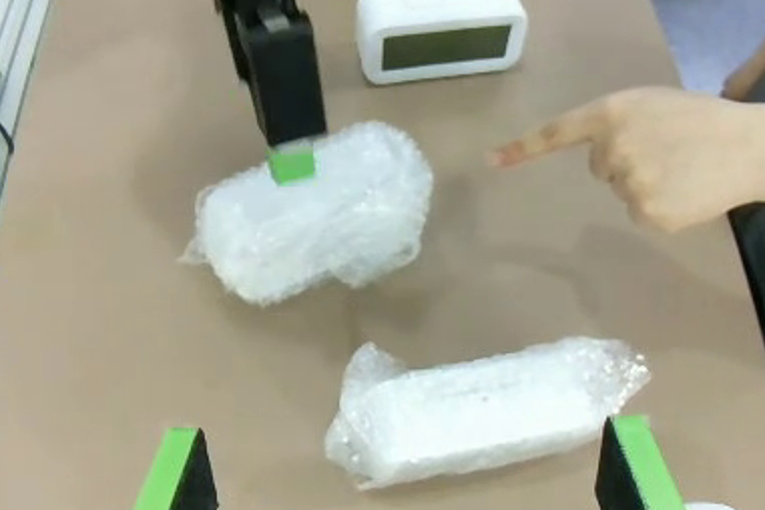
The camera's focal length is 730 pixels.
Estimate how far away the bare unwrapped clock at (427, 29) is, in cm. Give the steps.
Actual span ≈ 14.1 cm
Edges: (355, 39), (527, 17)
Span in pixels = √((527 − 355)² + (39 − 17)²) = 173 px
Distance from the camera = focal length × actual span ÷ span in pixels = 730 × 14.1 ÷ 173 = 59.5 cm
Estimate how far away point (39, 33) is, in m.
0.804
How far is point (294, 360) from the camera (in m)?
0.494
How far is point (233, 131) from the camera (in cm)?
58.3
